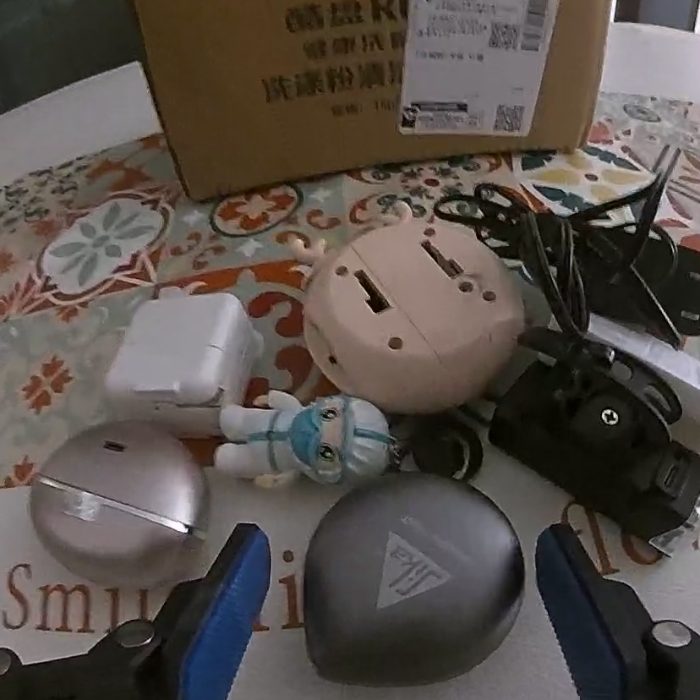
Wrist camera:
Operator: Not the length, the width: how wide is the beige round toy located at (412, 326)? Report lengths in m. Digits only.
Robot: 0.069
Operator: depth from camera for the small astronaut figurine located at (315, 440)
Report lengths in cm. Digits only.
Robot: 14.0
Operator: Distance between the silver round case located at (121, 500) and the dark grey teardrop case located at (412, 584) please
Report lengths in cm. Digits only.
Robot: 8.2
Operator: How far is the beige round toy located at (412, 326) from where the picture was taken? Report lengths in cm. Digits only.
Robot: 15.1
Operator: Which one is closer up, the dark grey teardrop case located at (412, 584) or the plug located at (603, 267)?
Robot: dark grey teardrop case
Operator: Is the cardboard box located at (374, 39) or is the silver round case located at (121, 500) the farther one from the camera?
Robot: cardboard box
